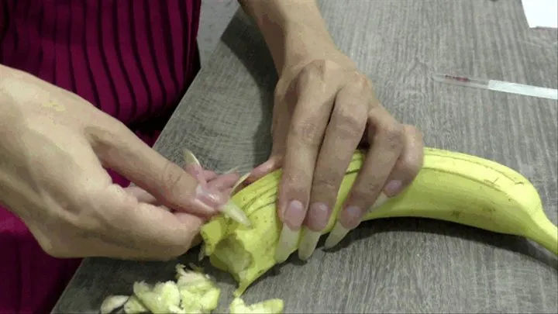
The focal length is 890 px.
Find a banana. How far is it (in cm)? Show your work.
Location: (425, 198)
Edge pixels: (201, 235), (536, 191)
Apparent span = √((536 − 201)² + (235 − 191)²) = 338 px
Actual span ≈ 16.5 cm
Depth = focal length × actual span ÷ apparent span = 890 × 16.5 ÷ 338 = 43.4 cm
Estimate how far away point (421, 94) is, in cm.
53.8
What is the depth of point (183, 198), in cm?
40.0
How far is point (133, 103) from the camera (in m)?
0.508
